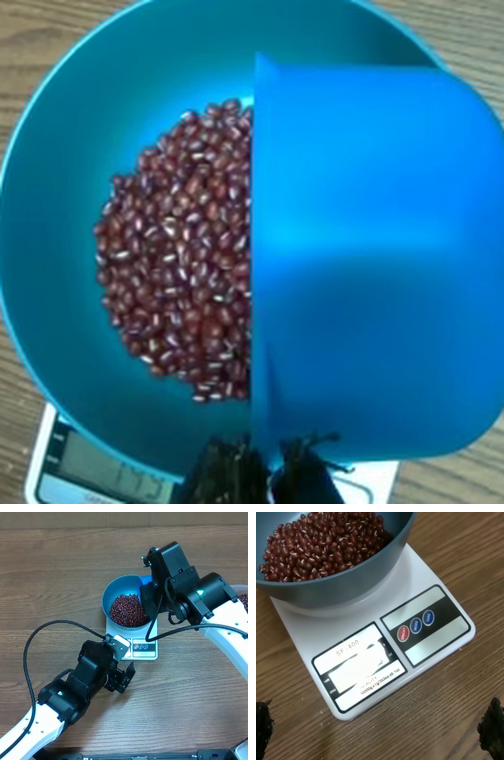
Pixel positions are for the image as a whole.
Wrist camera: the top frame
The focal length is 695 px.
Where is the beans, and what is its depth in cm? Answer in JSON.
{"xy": [171, 263], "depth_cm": 26.7}
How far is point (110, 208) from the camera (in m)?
0.282
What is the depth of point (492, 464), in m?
0.299
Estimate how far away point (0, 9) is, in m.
0.359
